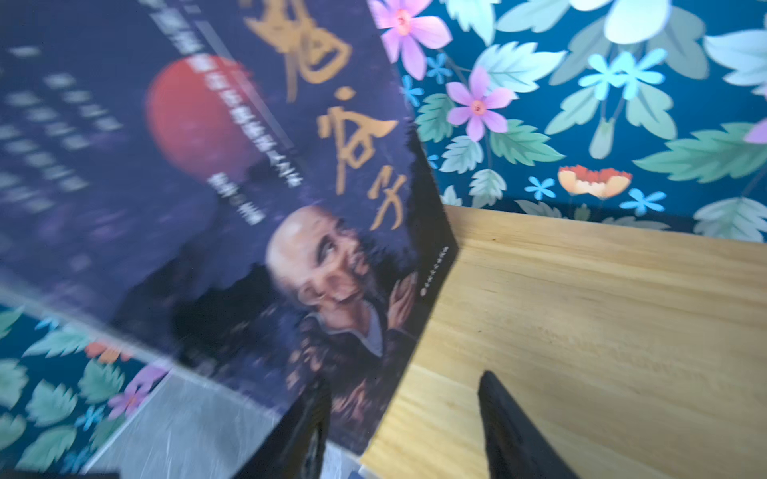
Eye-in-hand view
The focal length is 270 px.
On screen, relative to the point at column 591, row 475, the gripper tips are higher.
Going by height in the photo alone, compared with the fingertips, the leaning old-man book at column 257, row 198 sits higher.
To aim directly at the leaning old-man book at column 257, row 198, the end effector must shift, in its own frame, up.
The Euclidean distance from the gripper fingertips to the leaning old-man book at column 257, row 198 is 3 inches.
